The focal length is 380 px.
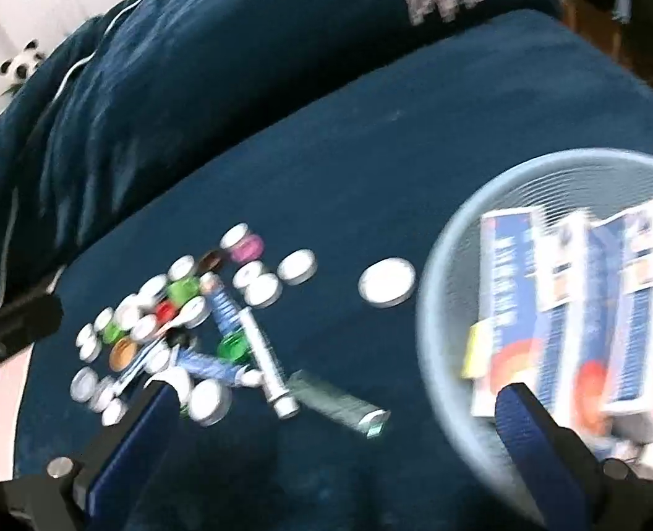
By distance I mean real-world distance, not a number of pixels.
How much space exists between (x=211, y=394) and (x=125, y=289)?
25.9 centimetres

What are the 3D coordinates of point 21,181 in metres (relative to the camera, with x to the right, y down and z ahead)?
(-0.512, -0.150, 0.481)

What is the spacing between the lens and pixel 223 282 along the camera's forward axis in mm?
409

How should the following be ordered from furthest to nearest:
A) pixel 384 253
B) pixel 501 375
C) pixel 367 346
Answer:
pixel 384 253 → pixel 367 346 → pixel 501 375

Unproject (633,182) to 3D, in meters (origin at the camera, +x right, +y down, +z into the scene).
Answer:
(0.220, -0.064, 0.204)

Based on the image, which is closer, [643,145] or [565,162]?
[565,162]

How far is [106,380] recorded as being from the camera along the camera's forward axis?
384mm

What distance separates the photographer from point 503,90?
44.2 centimetres

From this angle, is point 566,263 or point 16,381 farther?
point 16,381

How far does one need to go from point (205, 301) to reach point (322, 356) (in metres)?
0.16

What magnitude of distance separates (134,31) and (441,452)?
701 mm

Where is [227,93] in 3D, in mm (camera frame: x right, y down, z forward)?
(-148, -259, 518)

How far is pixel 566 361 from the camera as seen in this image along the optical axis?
0.503ft

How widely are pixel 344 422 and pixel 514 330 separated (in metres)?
0.14

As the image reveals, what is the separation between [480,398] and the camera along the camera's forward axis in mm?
171

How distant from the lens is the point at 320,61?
527 mm

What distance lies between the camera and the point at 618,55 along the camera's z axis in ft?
3.57

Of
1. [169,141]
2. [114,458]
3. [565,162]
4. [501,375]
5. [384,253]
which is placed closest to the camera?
[114,458]

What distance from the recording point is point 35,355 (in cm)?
48.5

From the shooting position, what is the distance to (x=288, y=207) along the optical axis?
445mm

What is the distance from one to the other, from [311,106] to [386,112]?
5.43 inches

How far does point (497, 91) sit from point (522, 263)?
1.179ft

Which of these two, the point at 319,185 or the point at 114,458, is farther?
the point at 319,185
